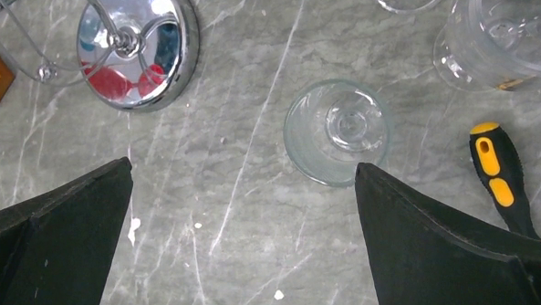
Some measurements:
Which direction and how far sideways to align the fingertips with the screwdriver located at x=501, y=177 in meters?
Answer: 0.187 meters to the right
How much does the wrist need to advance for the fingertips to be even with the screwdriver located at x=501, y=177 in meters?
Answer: 0.074 meters
